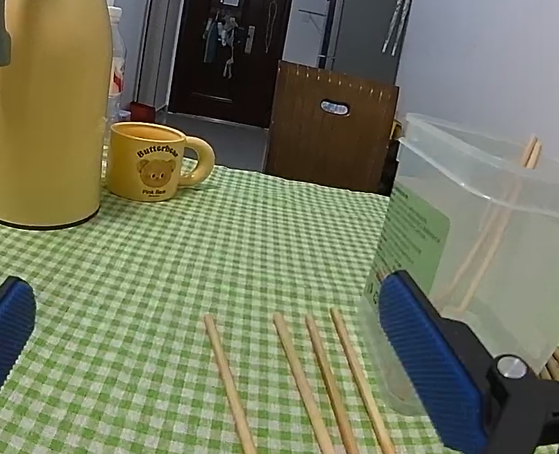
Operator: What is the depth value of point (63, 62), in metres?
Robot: 0.323 m or so.
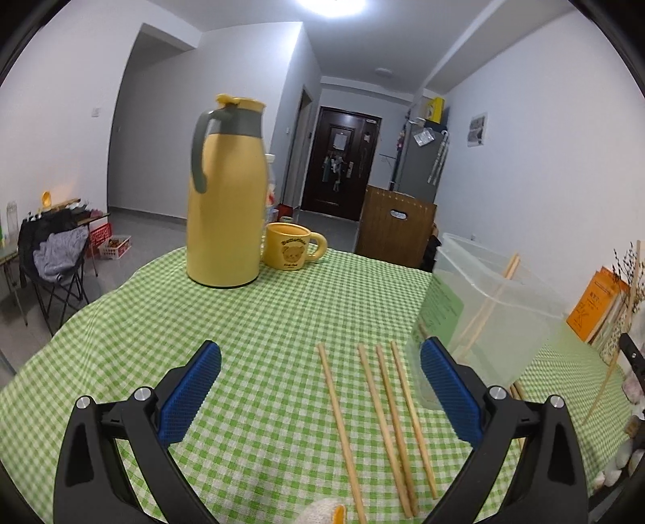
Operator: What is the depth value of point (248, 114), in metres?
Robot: 0.321 m or so.
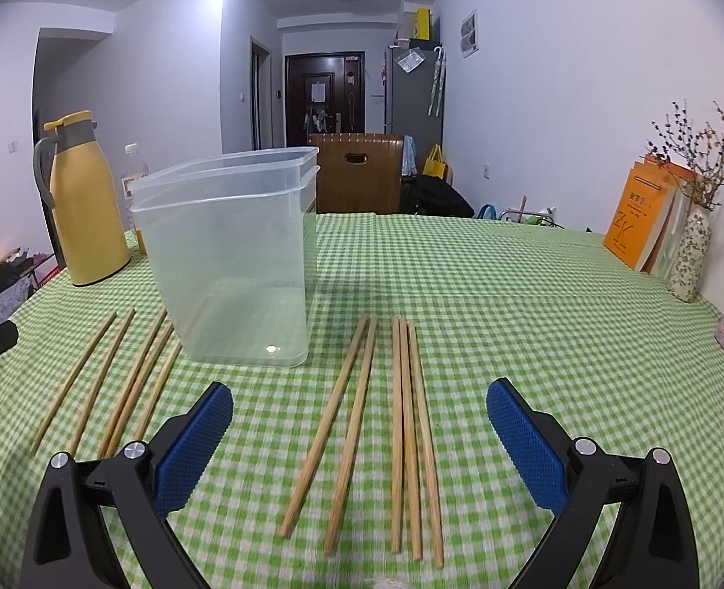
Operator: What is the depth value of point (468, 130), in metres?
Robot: 2.012 m or so.
